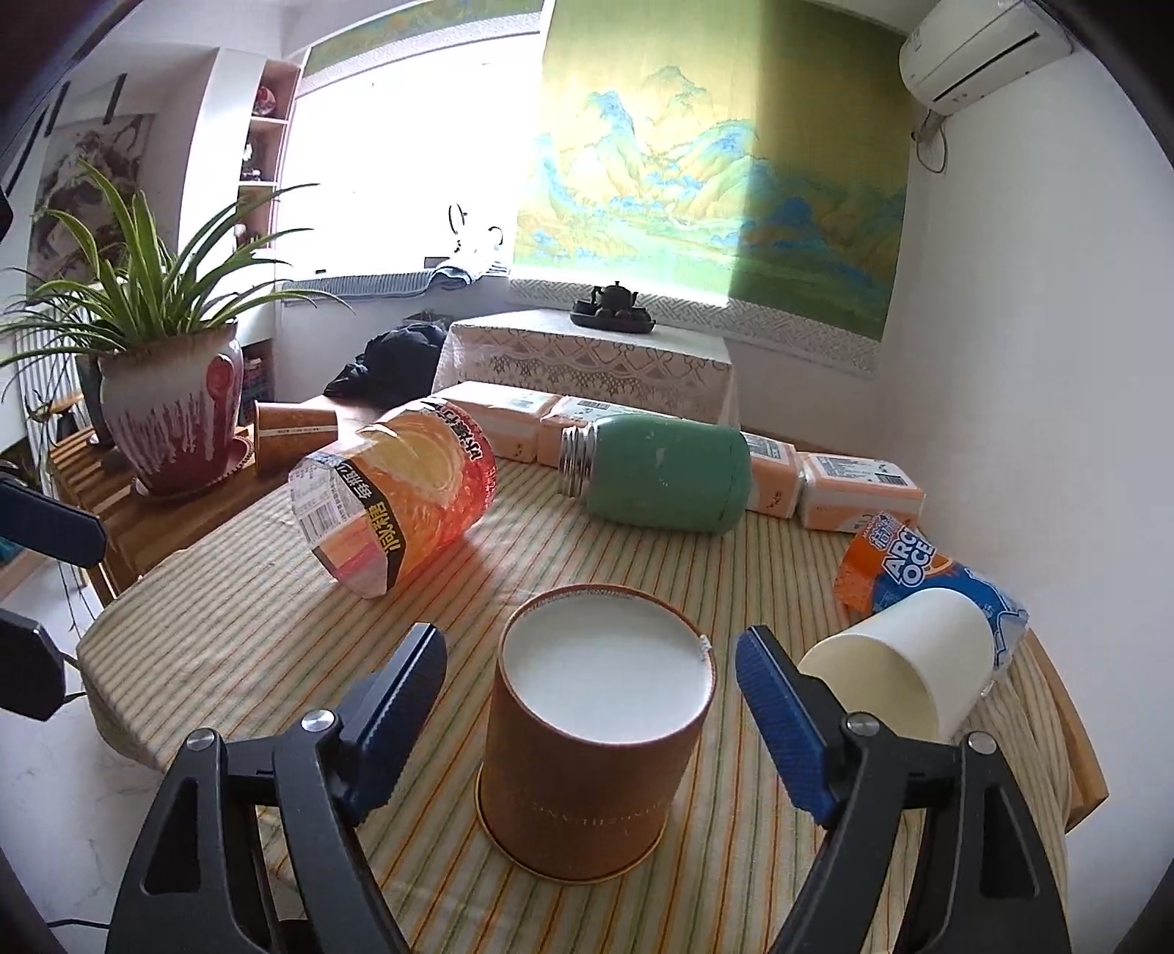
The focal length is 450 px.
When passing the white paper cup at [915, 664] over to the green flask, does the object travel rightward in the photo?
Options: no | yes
no
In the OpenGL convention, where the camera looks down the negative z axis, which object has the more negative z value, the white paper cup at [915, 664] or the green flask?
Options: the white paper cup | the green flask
the green flask
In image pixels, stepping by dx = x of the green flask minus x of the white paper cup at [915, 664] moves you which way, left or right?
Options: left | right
left
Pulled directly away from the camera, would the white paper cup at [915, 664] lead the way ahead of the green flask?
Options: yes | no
no
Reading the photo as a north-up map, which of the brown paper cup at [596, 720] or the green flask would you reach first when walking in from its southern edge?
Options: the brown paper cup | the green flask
the brown paper cup
